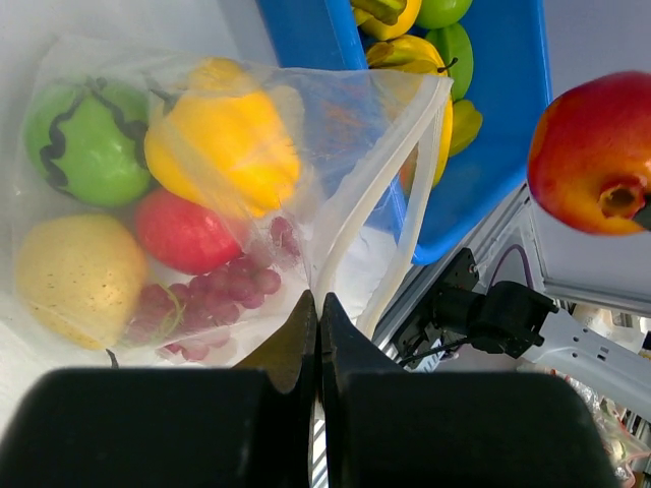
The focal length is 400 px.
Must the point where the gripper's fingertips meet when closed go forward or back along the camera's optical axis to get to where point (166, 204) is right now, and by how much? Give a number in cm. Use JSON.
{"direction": "forward", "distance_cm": 7.8}

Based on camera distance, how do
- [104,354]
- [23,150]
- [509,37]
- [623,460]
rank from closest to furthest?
[23,150] < [104,354] < [509,37] < [623,460]

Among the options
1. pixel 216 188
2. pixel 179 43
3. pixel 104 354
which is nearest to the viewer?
pixel 216 188

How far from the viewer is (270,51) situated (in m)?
0.37

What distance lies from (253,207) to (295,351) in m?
0.14

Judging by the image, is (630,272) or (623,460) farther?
(623,460)

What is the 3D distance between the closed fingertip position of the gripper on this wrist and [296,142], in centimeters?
9.7

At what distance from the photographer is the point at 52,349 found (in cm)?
27.6

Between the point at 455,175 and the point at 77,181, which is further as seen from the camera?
the point at 455,175

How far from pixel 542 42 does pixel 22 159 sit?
50.8 cm

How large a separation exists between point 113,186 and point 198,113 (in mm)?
70

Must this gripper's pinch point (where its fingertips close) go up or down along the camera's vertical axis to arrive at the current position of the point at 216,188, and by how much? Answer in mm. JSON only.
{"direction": "up", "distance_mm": 51}

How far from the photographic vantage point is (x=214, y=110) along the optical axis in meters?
0.20

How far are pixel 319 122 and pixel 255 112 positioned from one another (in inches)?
1.38

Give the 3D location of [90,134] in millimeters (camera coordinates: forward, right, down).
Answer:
(223, -135, -64)

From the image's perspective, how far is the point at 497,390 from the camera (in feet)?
0.11

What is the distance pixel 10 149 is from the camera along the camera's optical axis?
25.1 centimetres

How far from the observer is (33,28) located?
26.2 centimetres

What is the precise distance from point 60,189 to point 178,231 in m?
0.08

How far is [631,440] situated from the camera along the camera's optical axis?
950mm

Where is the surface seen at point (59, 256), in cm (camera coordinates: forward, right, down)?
(22.2, -15.2, 0.5)

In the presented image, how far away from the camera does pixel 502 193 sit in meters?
0.43

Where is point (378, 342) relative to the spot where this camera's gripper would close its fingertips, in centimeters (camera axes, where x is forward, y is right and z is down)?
(36.8, 7.0, 10.4)

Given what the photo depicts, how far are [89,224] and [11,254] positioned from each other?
62 millimetres

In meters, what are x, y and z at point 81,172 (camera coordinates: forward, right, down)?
(0.225, -0.141, -0.043)

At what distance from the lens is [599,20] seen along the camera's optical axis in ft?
1.62

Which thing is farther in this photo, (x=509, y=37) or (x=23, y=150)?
(x=509, y=37)
